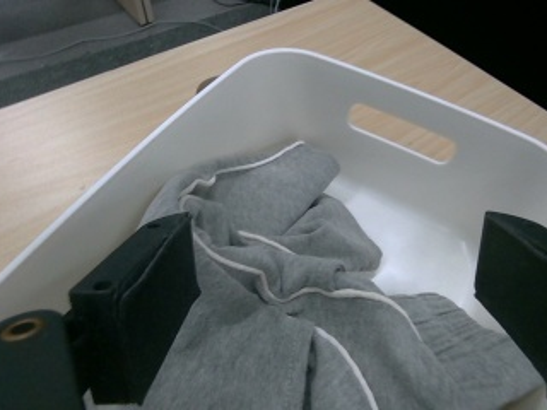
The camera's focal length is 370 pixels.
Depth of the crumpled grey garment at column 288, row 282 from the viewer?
19.7 cm
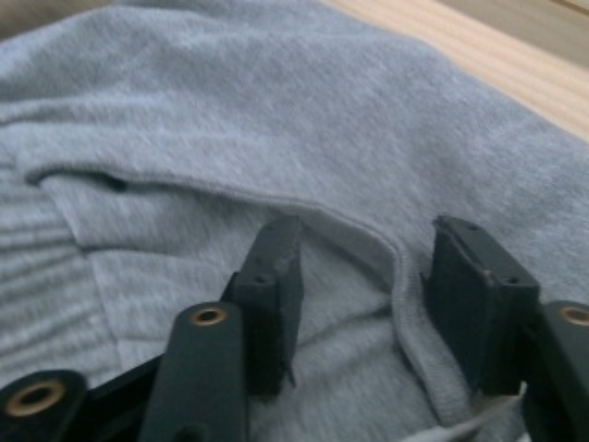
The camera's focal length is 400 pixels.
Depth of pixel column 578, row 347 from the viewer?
5.6 cm
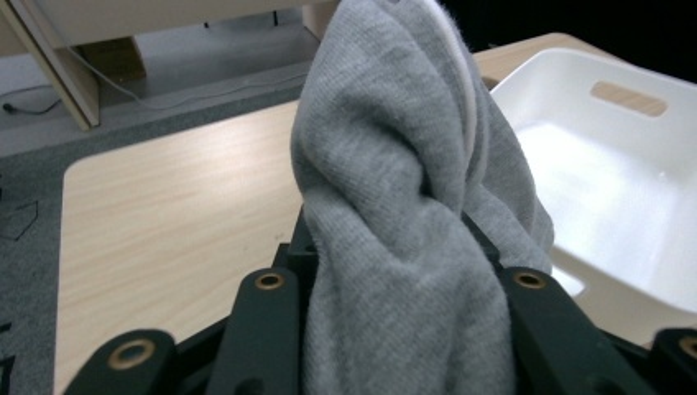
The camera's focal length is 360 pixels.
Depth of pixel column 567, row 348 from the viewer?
5.6 cm
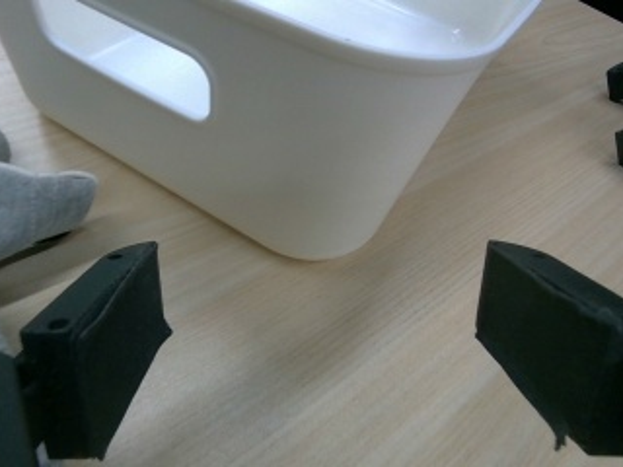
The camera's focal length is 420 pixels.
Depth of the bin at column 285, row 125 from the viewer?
11.4 cm
